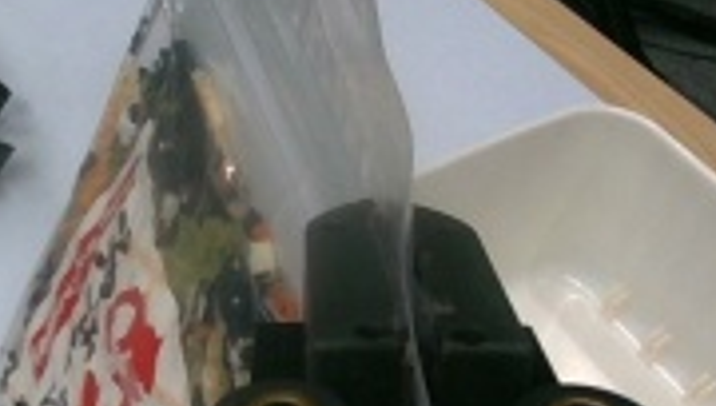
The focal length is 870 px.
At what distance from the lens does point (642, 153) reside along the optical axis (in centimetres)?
33.5

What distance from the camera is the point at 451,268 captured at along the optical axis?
0.311 feet

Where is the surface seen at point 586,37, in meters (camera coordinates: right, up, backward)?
(0.143, 0.104, -0.561)

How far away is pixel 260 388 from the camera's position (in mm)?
75

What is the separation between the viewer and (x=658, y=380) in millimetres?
358

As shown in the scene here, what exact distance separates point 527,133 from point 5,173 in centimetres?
26.1

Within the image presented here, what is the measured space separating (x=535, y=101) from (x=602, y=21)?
3.633ft

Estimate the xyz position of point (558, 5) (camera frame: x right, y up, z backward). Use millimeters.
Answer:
(131, 129, -586)

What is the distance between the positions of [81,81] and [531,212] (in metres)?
0.264

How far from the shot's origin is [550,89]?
0.498 m

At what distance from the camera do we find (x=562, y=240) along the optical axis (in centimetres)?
38.2

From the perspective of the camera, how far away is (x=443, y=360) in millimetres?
79

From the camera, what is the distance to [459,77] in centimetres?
50.0

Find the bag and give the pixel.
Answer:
(252,17)

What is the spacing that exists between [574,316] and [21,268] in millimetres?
249

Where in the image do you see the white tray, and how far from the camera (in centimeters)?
(686, 340), 34.9 centimeters
